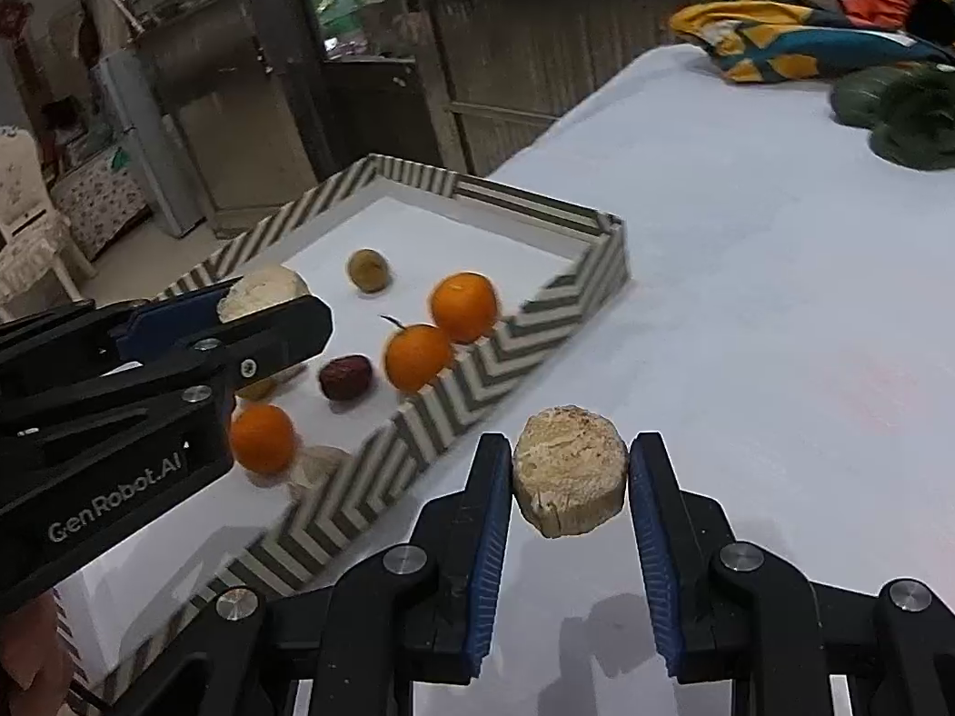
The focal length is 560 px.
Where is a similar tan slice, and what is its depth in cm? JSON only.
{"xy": [571, 470], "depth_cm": 11.2}
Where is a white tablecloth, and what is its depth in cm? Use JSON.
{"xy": [872, 321], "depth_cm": 24.1}
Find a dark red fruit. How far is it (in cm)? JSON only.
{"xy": [346, 378], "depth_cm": 24.3}
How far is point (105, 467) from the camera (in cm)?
7.2
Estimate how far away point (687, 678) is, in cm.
6.5
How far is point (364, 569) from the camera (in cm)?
7.4
